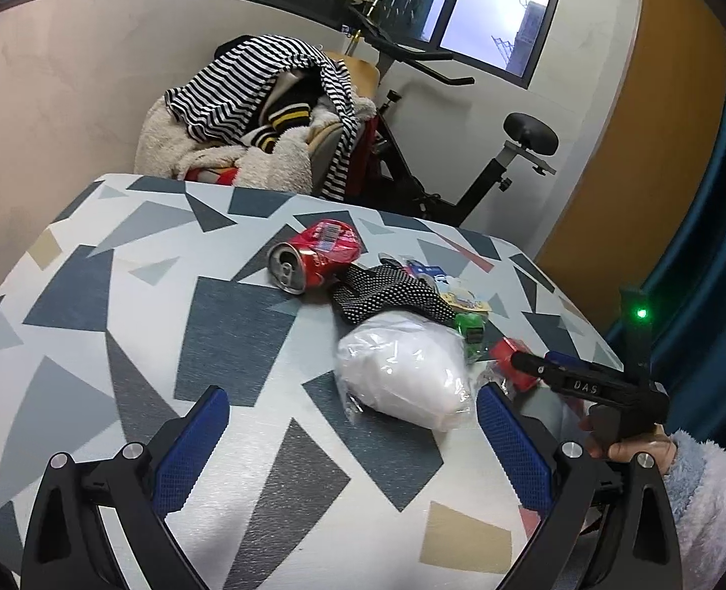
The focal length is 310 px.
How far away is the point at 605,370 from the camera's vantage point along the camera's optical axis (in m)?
0.239

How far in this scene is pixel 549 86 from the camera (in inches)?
34.03

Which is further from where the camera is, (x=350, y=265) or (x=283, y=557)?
(x=350, y=265)

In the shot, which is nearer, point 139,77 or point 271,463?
point 271,463

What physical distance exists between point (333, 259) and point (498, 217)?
115.1 centimetres

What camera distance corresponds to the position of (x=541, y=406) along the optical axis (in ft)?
0.962

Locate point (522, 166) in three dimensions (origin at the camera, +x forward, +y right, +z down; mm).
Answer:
(1077, 670, -535)

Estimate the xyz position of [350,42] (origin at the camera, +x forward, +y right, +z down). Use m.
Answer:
(1.151, -0.049, -1.262)

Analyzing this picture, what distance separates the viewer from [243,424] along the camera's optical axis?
7.63 inches

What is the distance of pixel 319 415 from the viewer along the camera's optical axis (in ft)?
0.724

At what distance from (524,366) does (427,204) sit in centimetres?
76.6

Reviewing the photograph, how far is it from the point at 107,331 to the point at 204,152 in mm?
617

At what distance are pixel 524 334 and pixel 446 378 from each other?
0.858ft

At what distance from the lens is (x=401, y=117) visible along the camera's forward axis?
4.089 feet

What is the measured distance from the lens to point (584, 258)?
62.6cm

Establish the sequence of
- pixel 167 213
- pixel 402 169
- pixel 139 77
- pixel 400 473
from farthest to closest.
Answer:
pixel 402 169 → pixel 139 77 → pixel 167 213 → pixel 400 473

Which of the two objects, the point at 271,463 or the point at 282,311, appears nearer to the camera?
the point at 271,463

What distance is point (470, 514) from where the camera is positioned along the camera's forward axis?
0.599 ft

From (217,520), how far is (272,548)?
0.037m

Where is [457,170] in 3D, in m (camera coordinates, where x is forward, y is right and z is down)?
(1.225, 0.419, -0.545)

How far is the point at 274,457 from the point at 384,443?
0.278 feet

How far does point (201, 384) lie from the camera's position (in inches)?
8.06

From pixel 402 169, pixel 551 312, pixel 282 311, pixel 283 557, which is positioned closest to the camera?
pixel 283 557
